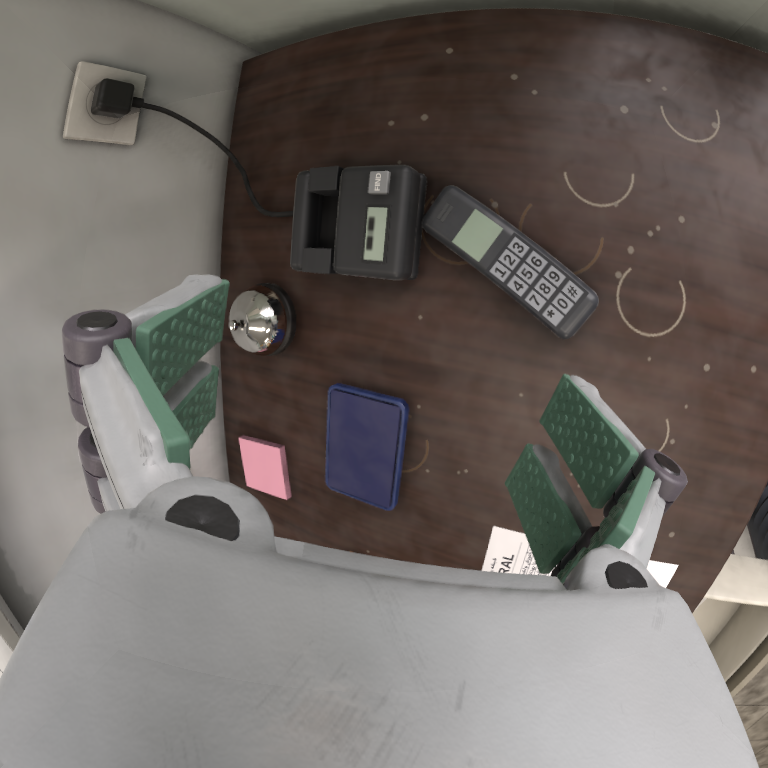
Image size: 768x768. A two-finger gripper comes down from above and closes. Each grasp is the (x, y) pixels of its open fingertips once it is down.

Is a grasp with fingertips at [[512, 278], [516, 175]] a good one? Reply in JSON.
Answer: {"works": false, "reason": "finger_hits_object"}

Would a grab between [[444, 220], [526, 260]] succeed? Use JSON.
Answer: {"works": false, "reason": "too_narrow"}

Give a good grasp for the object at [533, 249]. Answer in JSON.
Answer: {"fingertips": [[486, 290], [535, 226]]}

